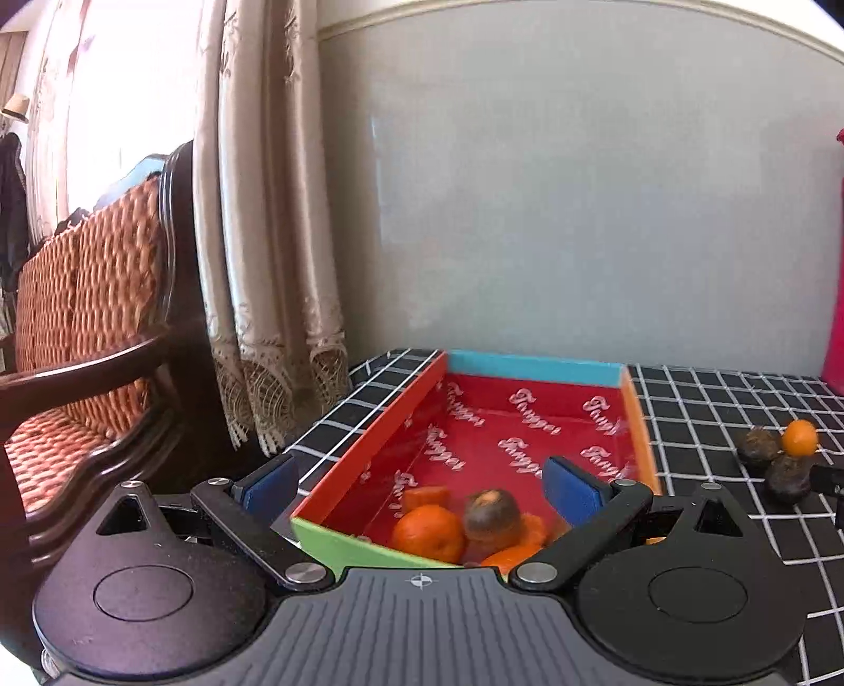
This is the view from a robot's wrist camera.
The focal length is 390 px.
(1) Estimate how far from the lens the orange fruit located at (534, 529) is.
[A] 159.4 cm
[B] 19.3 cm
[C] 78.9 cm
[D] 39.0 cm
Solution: B
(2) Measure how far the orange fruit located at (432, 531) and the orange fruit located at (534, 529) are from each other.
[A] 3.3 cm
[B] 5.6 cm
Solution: B
